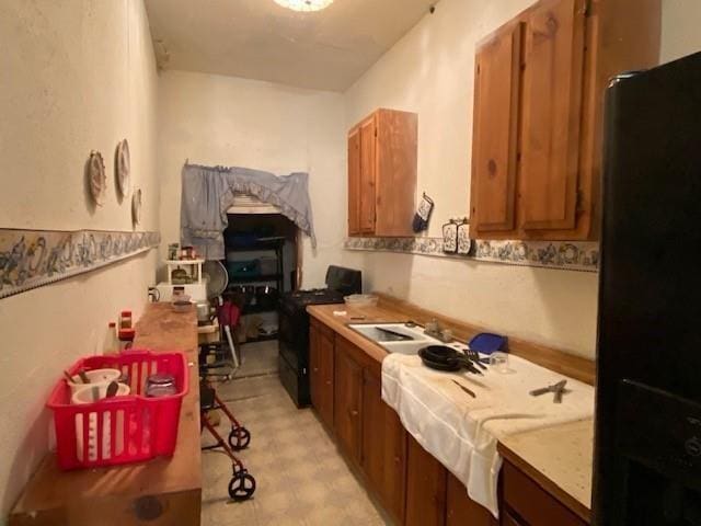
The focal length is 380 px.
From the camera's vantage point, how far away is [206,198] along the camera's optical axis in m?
3.79

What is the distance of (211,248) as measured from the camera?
3861 mm

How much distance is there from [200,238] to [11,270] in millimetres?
3250

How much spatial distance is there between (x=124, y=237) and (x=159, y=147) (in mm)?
2138

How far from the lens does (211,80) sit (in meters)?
3.78

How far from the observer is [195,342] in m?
1.71

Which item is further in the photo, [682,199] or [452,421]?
[452,421]

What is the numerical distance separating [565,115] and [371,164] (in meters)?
1.70

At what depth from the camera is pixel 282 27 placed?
2906 millimetres

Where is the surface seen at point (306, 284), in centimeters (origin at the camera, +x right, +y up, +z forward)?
(-50, -24, 428)

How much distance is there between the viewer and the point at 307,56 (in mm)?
3398

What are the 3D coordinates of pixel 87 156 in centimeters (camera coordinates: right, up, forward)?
(-85, 34, 122)

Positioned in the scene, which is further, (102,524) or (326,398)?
(326,398)

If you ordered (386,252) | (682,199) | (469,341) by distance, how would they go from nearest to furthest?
(682,199)
(469,341)
(386,252)

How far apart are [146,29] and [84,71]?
194 centimetres

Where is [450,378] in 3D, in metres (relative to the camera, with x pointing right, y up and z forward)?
(0.41, -0.47, 1.55)

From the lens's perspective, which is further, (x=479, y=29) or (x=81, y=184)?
(x=479, y=29)

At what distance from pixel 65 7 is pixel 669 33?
1882 mm

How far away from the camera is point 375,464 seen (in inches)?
80.5

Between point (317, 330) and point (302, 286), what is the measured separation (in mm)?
1284

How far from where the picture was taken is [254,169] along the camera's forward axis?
399 cm

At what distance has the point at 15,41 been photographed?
0.73 meters

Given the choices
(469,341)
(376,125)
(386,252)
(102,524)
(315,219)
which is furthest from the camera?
(315,219)
